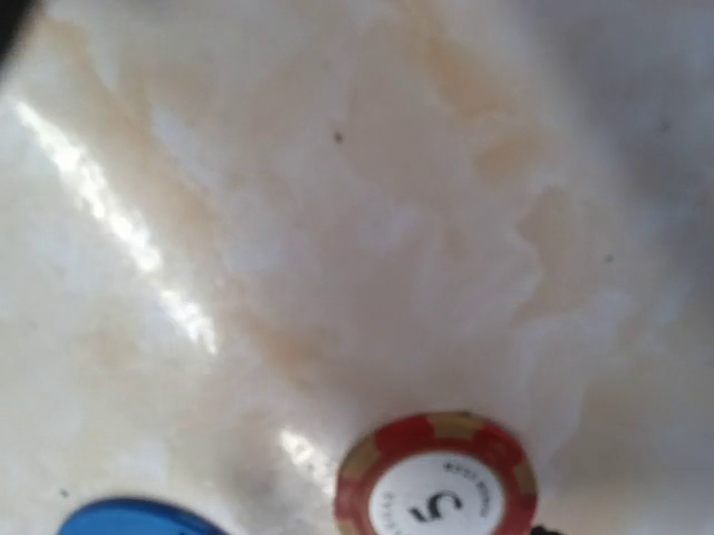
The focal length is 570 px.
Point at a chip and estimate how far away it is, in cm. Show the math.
Location: (440, 473)
Endpoints: (339, 473), (532, 473)
Span in pixels = 532 - 339 = 193 px
True span ≈ 3.8 cm
Depth = focal length × true span / span in pixels = 570 × 3.8 / 193 = 11.2 cm
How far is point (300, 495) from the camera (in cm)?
10.8
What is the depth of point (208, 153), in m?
0.09
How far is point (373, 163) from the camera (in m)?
0.09
